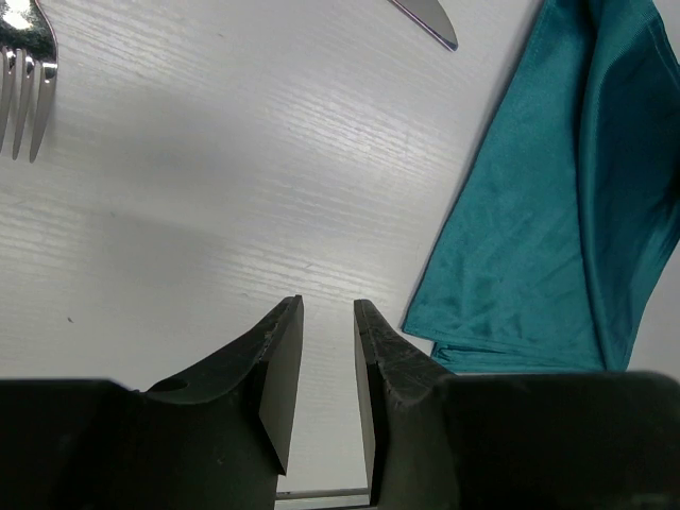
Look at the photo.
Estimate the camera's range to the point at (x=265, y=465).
8.5 cm
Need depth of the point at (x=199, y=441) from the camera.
5.0 cm
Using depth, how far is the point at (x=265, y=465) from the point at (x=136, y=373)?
15.8 cm
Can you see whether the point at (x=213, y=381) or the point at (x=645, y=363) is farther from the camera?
the point at (x=645, y=363)
